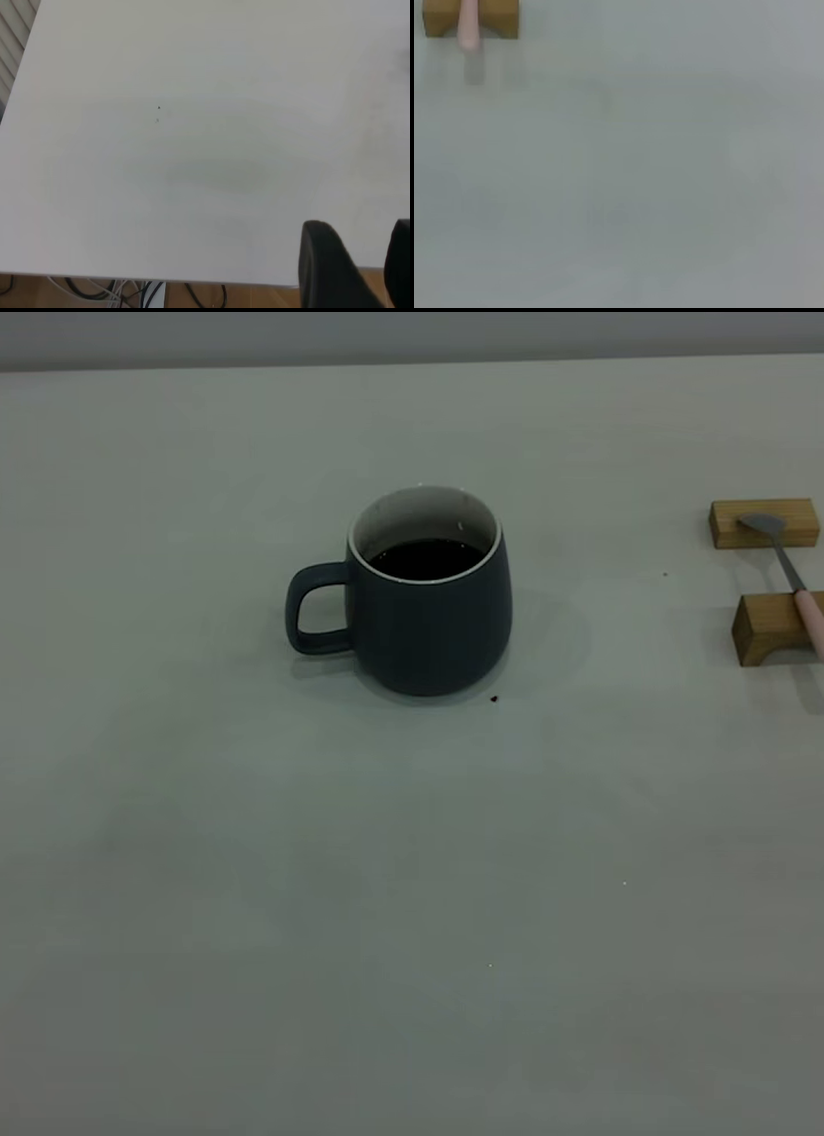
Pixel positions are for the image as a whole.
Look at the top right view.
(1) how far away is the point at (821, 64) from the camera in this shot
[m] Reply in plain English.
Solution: The point at (821, 64) appears at a camera distance of 0.581 m.
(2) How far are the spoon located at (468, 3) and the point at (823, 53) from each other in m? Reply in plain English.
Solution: Measured in 3D, the distance from the spoon located at (468, 3) to the point at (823, 53) is 0.234 m.
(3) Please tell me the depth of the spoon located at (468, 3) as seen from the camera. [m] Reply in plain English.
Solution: The distance between the lens and the spoon located at (468, 3) is 0.525 m.
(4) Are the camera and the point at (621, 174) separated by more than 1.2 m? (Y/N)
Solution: N
